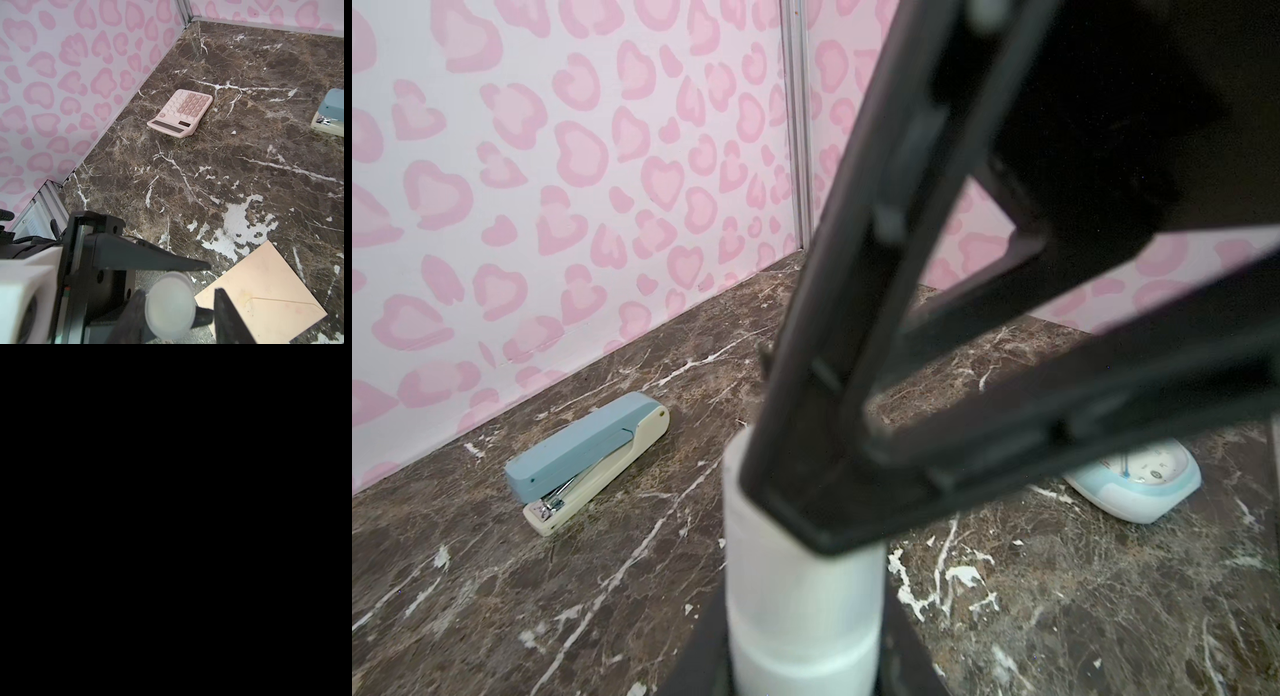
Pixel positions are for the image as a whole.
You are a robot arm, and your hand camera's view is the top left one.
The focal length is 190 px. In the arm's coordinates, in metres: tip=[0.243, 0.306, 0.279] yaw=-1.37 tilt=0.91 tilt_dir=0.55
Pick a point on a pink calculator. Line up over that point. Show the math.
Pink calculator: pixel (181, 116)
Spot straight below the gripper: (183, 280)
Offset right in the image ≈ -0.109 m
Offset up in the image ≈ 0.309 m
Image right, in the arm's axes = (cos(yaw), sin(yaw)) = (cos(-1.37), sin(-1.37)) = (0.199, -0.980)
Image up, in the arm's axes = (-sin(yaw), cos(yaw)) = (0.980, 0.199)
Move = offset right × image right + offset up × image up = -0.109 × (0.199, -0.980) + 0.309 × (0.980, 0.199) = (0.281, 0.168) m
Goal = tip + move = (0.243, 0.306) + (0.281, 0.168) = (0.524, 0.474) m
Length of the move = √(0.281² + 0.168²) = 0.327 m
Lined up before moving (within 0.02 m)? 0.327 ≥ 0.02, so no
